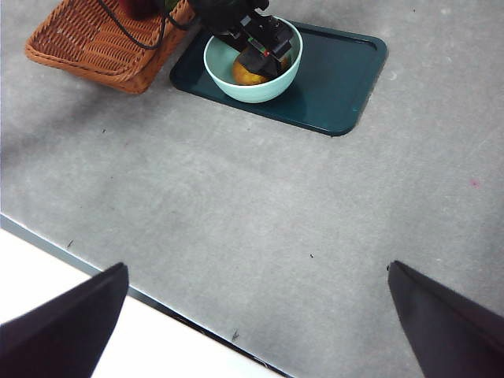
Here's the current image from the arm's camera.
Keeping the gripper fixed, to line up with it the bowl at [217, 75] would have to be pushed in this view to the right.
On the horizontal axis of the image, the fruit at [246, 75] is positioned relative to the gripper on the left.
